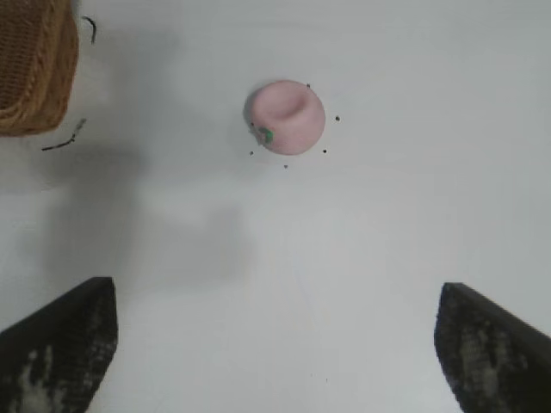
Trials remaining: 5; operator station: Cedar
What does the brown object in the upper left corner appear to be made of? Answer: It appears to be made of woven wicker or a similar material.
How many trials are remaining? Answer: There are 5 trials remaining.
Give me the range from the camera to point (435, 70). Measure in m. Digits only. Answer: 0.413
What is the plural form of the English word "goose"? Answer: The plural form of "goose" is "geese".
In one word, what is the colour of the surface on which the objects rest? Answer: White
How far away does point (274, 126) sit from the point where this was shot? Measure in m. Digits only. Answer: 0.360
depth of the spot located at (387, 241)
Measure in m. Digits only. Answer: 0.368
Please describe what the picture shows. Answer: A rounded pink object with a dimple and a small green mark rests on a pale surface, with part of a brown basket at the upper left and two dark gripper fingers at the lower edges.
